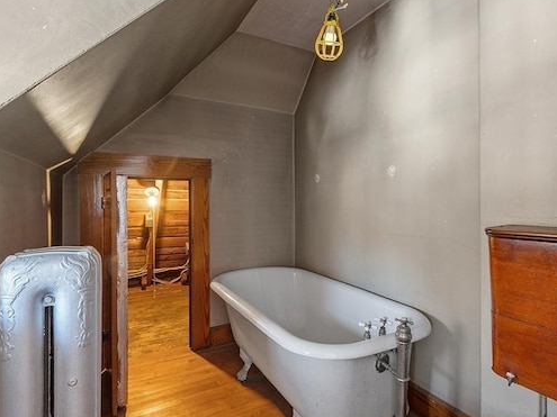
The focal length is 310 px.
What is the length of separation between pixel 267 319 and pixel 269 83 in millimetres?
2222

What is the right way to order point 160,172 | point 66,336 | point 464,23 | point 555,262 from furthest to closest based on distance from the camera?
point 160,172 → point 464,23 → point 66,336 → point 555,262

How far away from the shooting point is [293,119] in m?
3.35

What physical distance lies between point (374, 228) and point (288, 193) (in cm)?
127

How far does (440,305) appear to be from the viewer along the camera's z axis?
5.82ft

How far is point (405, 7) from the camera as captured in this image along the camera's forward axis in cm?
197

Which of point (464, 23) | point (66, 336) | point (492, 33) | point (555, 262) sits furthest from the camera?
point (464, 23)

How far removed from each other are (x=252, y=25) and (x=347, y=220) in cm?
173

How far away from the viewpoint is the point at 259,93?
310 centimetres

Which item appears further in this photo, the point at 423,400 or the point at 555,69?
the point at 423,400

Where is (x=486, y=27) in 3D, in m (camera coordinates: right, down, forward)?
(0.92, -0.80, 1.29)

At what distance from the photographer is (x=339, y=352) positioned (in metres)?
1.43

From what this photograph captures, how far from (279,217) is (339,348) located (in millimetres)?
1962

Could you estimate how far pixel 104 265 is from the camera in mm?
2243

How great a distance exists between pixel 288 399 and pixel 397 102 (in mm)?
1949

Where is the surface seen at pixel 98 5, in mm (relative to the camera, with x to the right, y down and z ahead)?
(-471, -540, 855)

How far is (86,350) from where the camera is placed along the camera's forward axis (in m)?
1.09

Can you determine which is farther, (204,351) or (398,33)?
(204,351)

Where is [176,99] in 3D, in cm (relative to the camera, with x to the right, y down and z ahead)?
(-90, -98, 287)

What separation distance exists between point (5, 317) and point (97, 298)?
0.75 ft

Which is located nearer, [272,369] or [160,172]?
[272,369]

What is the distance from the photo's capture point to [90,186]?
8.56 ft

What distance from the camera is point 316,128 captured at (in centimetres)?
297
